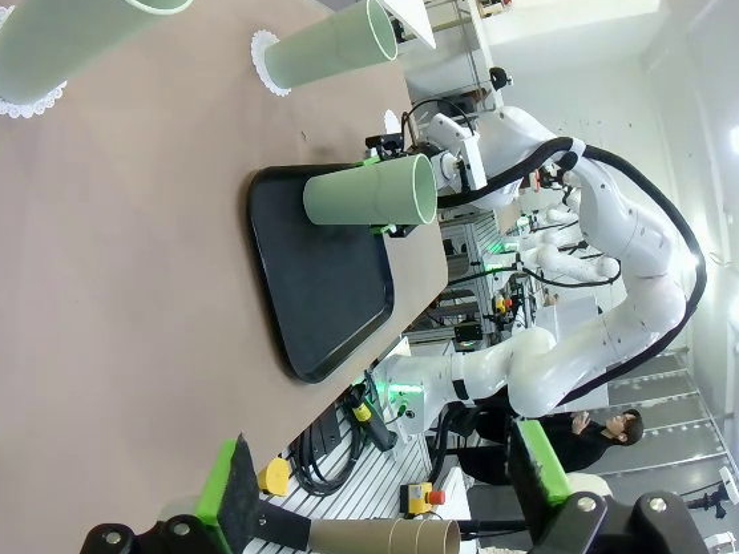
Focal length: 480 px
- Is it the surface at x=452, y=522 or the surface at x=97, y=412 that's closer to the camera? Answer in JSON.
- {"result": "surface at x=97, y=412"}
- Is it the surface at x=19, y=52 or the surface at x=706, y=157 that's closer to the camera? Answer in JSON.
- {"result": "surface at x=19, y=52"}
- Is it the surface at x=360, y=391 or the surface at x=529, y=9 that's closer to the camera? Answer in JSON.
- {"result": "surface at x=360, y=391"}
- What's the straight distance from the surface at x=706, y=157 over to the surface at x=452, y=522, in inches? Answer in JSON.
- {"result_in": 171.7}
